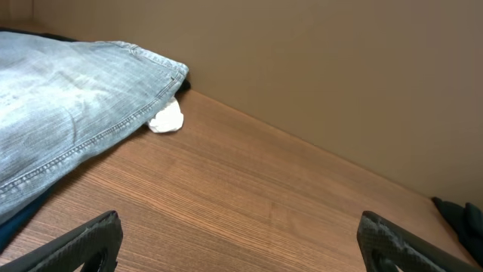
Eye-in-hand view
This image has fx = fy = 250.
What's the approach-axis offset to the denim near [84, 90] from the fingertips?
In the pointing direction, the distance still to close between the jaws and the denim near [84, 90] is 10.7 in.
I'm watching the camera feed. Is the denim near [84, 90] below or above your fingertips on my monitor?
In the image, the denim near [84, 90] is above the fingertips.
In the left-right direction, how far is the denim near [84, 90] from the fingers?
For the fingers to line up with the denim near [84, 90], the hand should shift 8.9 in left.
